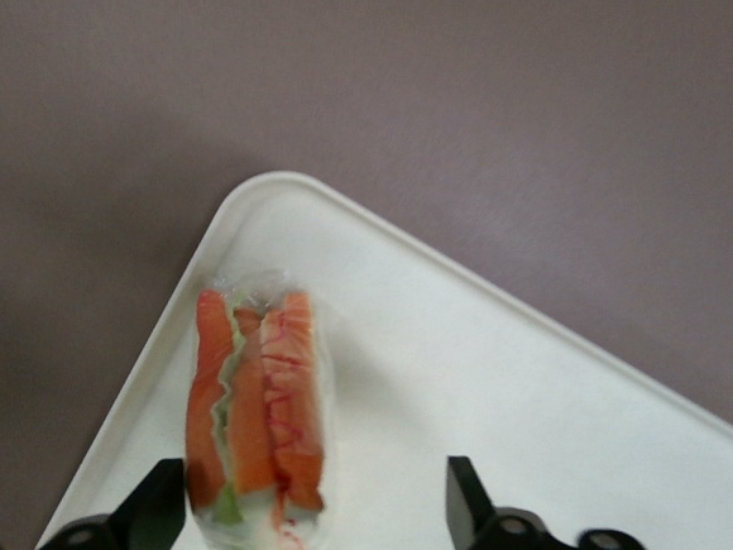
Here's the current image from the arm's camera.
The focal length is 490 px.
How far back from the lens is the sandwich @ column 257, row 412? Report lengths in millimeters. 163
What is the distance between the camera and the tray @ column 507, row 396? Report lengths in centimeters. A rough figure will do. 25
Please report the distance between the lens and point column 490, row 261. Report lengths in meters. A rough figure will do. 0.25
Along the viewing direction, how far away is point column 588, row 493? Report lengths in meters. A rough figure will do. 0.26
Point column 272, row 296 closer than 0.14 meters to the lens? no
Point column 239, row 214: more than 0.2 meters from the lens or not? yes
